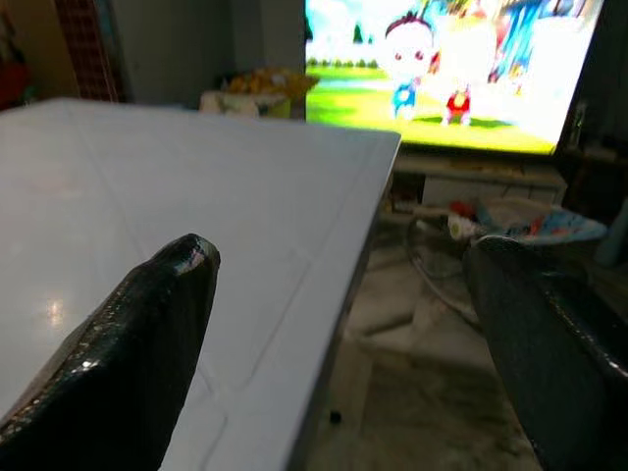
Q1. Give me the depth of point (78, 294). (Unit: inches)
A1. Depth: 11.8 inches.

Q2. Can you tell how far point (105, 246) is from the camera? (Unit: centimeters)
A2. Roughly 36.1 centimeters from the viewpoint.

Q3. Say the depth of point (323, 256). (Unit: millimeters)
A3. Depth: 350 millimeters.

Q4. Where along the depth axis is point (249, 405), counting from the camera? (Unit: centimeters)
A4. I'd say 21.4 centimeters.

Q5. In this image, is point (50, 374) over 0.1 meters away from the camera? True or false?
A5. False.

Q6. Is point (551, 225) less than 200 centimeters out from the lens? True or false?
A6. True.

